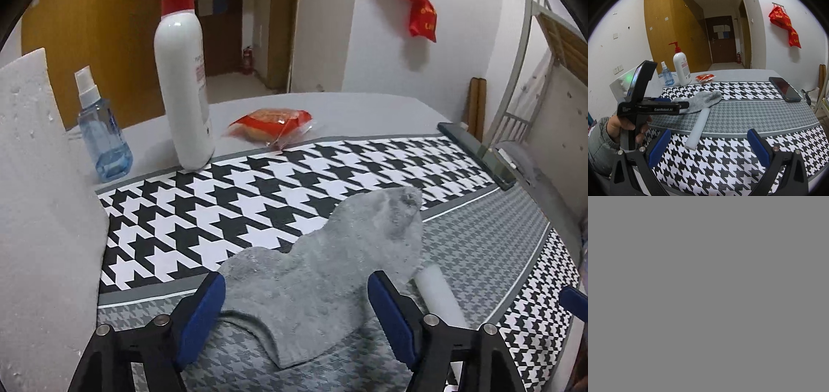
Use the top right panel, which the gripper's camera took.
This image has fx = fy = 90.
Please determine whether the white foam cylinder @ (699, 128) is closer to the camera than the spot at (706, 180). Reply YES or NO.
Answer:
NO
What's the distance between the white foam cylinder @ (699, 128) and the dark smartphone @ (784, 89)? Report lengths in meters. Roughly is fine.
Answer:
0.31 meters
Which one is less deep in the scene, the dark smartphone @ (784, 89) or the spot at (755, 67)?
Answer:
the dark smartphone @ (784, 89)
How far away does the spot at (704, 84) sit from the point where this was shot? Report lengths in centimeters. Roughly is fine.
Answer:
37 centimeters
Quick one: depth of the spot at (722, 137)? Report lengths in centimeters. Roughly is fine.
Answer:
17 centimeters
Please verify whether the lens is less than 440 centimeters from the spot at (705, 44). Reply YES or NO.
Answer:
YES
